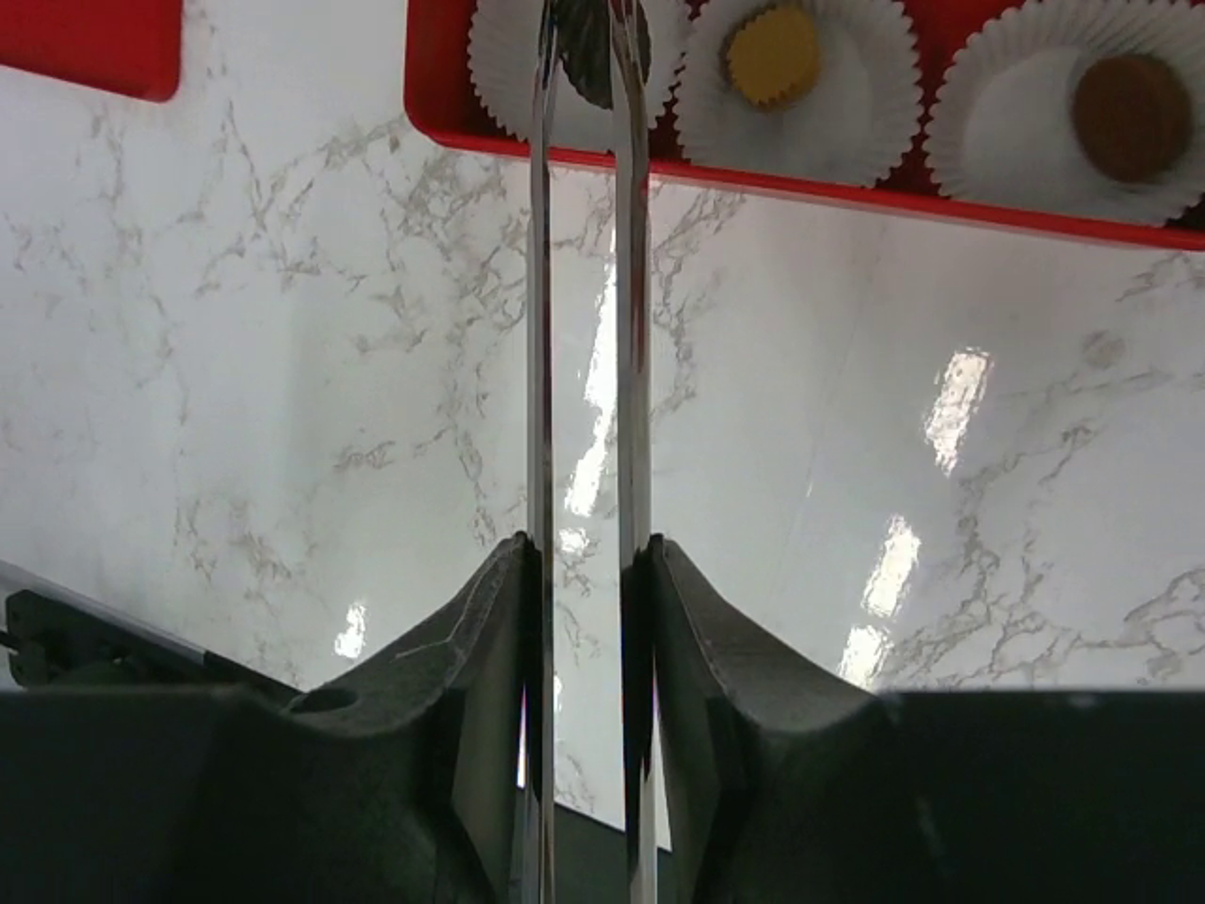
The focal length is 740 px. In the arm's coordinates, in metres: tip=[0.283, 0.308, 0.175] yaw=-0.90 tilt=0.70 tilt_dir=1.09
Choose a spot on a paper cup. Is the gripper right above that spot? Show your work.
Paper cup: at (1002, 145)
Spot straight below the gripper: (722, 415)
Gap right in the picture ≈ 0.090 m
Gap up in the picture ≈ 0.096 m
Picture right, in the arm's axes = (cos(yaw), sin(yaw)) = (cos(-0.90), sin(-0.90)) = (0.622, -0.783)
Picture up, in the arm's axes = (-sin(yaw), cos(yaw)) = (0.783, 0.622)
Move = gap right × picture right + gap up × picture up = 0.090 × (0.622, -0.783) + 0.096 × (0.783, 0.622) = (0.131, -0.011) m
New position = tip + move = (0.283, 0.308) + (0.131, -0.011) = (0.414, 0.297) m
Distance to move = √(0.131² + (-0.011)²) = 0.131 m
Lined up (within 0.02 m)? 0.131 ≥ 0.02, so no
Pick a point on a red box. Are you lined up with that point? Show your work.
Red box: at (445, 112)
Spot straight below the gripper: (722, 415)
Gap right in the picture ≈ -0.092 m
Gap up in the picture ≈ 0.111 m
Picture right, in the arm's axes = (cos(yaw), sin(yaw)) = (cos(-0.90), sin(-0.90)) = (0.622, -0.783)
Picture up, in the arm's axes = (-sin(yaw), cos(yaw)) = (0.783, 0.622)
Move = gap right × picture right + gap up × picture up = -0.092 × (0.622, -0.783) + 0.111 × (0.783, 0.622) = (0.030, 0.141) m
New position = tip + move = (0.283, 0.308) + (0.030, 0.141) = (0.313, 0.449) m
Distance to move = √(0.030² + 0.141²) = 0.144 m
Lined up (within 0.02 m)? 0.144 ≥ 0.02, so no
